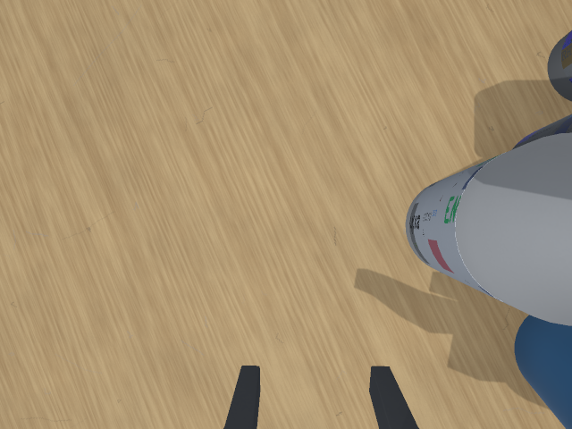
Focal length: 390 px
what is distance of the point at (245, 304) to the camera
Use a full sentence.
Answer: The range from the camera to the point at (245, 304) is 25.7cm.
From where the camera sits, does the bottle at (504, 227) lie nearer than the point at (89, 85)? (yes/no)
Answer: Yes.
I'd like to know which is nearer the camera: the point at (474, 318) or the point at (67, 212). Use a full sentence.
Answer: Between the point at (474, 318) and the point at (67, 212), the lens is nearest to the point at (474, 318).
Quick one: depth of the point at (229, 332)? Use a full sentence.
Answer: The z-distance from the camera to the point at (229, 332) is 25.8cm.
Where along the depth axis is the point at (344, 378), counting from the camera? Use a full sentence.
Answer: Looking through the camera, the point at (344, 378) is about 24.7cm away.
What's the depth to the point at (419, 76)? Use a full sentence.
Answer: The camera sees the point at (419, 76) at a depth of 24.5cm.
